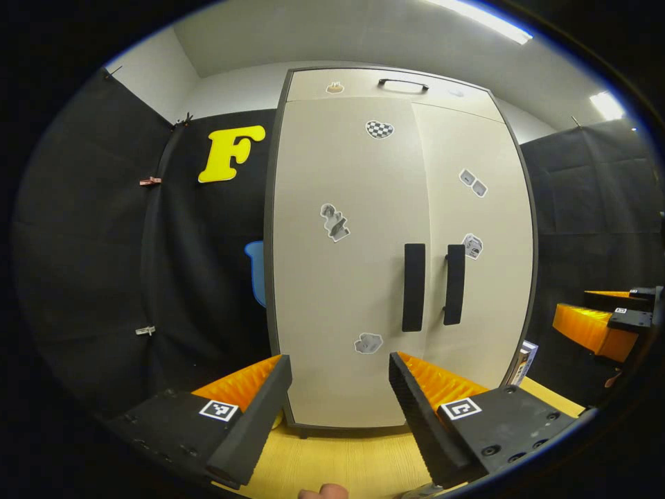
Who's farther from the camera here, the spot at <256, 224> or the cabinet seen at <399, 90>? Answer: In this photo, of the spot at <256, 224> and the cabinet seen at <399, 90>, the more distant one is the spot at <256, 224>.
